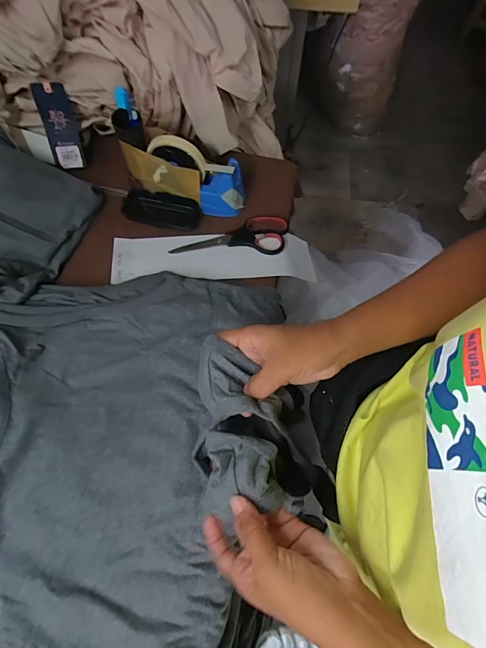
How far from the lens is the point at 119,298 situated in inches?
19.41

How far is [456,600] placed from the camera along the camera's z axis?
0.174m

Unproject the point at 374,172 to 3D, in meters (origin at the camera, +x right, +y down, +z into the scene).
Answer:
(0.610, -0.702, 1.666)

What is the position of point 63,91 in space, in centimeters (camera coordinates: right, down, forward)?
(-26.5, -34.4, 53.1)

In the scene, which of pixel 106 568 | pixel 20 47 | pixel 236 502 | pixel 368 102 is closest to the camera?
pixel 236 502

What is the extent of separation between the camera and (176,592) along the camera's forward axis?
36.4cm

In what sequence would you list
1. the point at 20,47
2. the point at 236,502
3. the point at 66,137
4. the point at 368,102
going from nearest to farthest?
the point at 236,502 < the point at 20,47 < the point at 66,137 < the point at 368,102

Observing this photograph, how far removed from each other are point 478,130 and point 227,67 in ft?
5.681

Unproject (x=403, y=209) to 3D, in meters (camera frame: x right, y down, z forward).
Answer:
(0.700, -0.499, 1.571)

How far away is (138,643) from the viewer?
1.139ft

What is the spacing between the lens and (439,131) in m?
1.697

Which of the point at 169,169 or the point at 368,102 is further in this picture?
the point at 368,102

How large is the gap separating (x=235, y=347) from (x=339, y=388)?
146 mm

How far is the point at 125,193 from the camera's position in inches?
22.77

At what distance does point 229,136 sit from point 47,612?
65.4 cm

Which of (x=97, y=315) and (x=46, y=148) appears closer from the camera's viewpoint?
(x=97, y=315)

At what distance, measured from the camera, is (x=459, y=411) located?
20.0cm

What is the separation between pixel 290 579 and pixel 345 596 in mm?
39

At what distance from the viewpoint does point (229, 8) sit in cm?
49.2

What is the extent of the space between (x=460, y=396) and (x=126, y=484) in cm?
35.8

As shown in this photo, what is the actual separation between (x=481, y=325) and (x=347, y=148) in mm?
1742

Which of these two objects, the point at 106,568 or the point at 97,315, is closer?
the point at 106,568

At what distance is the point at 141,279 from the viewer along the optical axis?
1.672 feet
